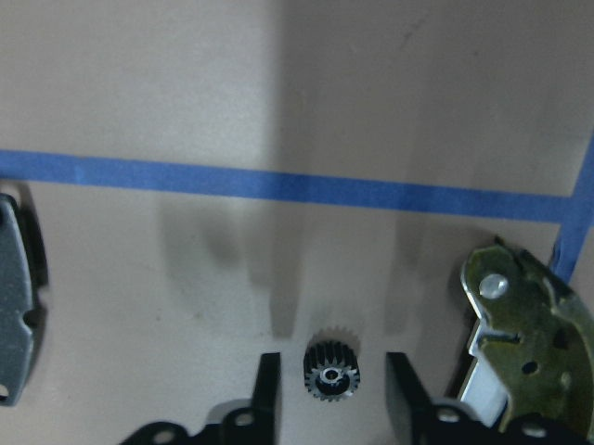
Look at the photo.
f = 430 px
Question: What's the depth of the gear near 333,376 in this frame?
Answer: around 169 mm

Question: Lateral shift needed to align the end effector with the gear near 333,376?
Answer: right by 1 mm

